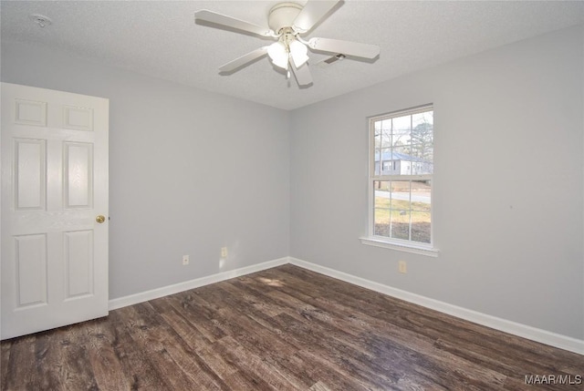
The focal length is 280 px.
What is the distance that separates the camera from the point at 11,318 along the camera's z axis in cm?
228

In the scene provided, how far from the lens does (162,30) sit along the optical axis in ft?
7.30

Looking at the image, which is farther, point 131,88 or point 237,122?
point 237,122

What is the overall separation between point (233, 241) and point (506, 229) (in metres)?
3.05

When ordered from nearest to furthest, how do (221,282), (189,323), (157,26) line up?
(157,26)
(189,323)
(221,282)

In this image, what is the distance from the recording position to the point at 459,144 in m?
2.74

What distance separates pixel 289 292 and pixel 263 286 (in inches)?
14.7

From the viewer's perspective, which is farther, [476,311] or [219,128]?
[219,128]

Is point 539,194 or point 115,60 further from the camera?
point 115,60

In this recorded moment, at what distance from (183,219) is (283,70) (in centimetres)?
206

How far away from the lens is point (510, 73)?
7.97ft

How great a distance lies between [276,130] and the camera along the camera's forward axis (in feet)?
14.4

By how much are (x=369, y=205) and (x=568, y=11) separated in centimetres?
233

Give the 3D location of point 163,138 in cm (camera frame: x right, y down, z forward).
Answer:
(-147, -66, 323)

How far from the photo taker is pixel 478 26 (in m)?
2.17

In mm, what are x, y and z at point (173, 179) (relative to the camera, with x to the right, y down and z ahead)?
(-1389, -193, 3318)

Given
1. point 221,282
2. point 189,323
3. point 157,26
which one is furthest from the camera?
point 221,282

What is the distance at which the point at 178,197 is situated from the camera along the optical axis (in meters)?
3.36

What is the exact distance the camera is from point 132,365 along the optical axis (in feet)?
6.53

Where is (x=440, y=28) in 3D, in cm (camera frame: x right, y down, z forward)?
(116, -130, 220)

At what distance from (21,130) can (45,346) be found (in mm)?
1740

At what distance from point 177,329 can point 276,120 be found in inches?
123

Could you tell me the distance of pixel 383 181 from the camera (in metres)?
3.43
